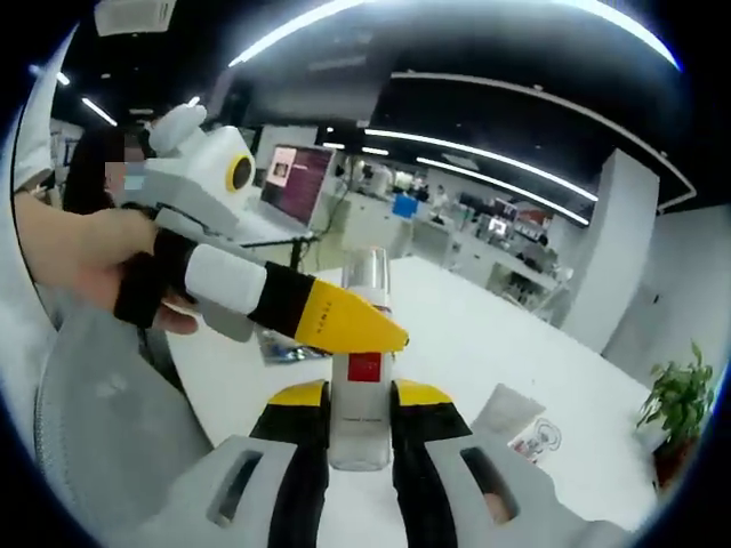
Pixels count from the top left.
Q: If I'm looking through this camera, how far away is the white pouch at 503,409?
A: 3.1 inches
B: 4.6 inches
C: 6.8 inches
A: C
Q: Give the depth of the red-printed sachet at 535,440 relative to the camera.
A: 8.8 inches
B: 3.7 inches
C: 13.5 inches
D: 5.7 inches
A: D
Q: Depth reading at the skincare bottle at 361,394?
A: 7.8 inches
B: 3.9 inches
C: 15.6 inches
D: 1.9 inches
A: B
Q: does the camera sit more than 10 inches from the spot at 339,280
A: Yes
B: No
A: A
Q: Work out how far the white pouch at 503,409 is from the skincare bottle at 361,394.
A: 6.7 inches
B: 3.4 inches
A: A
Q: How distant is the red-printed sachet at 535,440 from the spot at 403,243?
A: 103.1 inches
B: 55.4 inches
C: 192.0 inches
A: A
Q: Check if the spot at 351,227 is closer to camera than the spot at 171,159.
A: Yes
B: No
A: B
